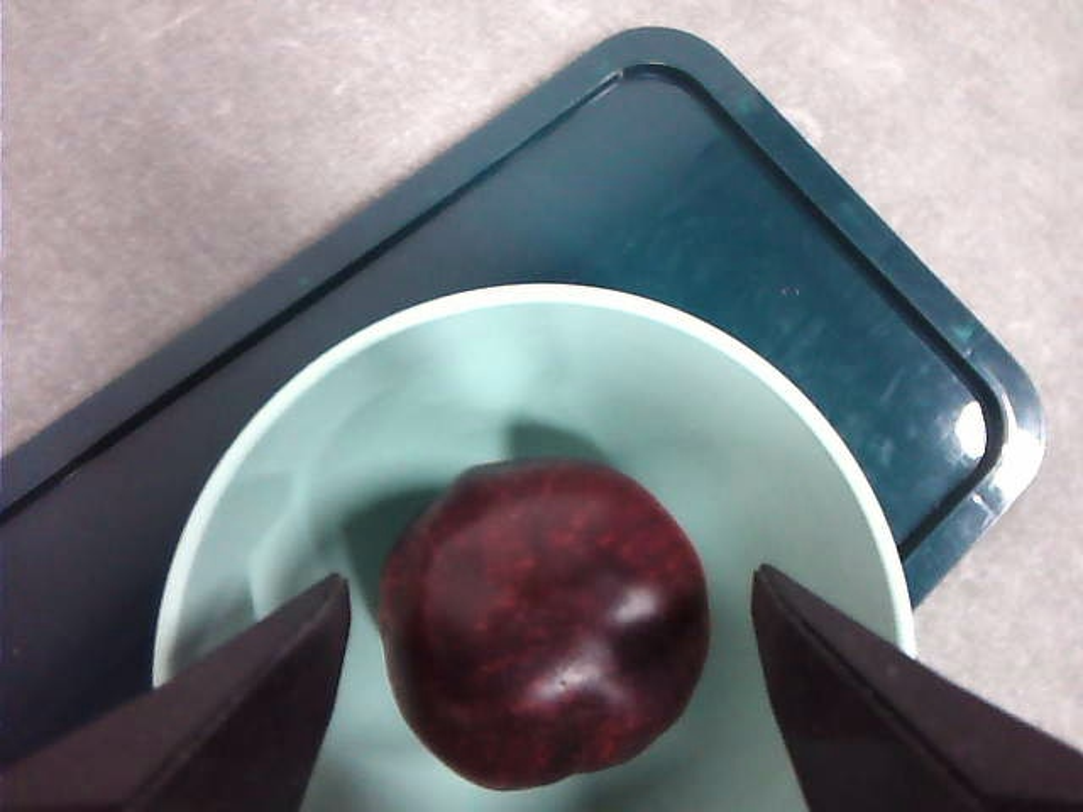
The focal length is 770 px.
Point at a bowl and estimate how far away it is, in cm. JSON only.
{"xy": [797, 459], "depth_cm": 14.3}
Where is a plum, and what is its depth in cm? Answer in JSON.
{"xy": [545, 619], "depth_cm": 11.9}
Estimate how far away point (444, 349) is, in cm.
14.2
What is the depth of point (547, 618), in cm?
11.9
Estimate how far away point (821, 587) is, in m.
0.145
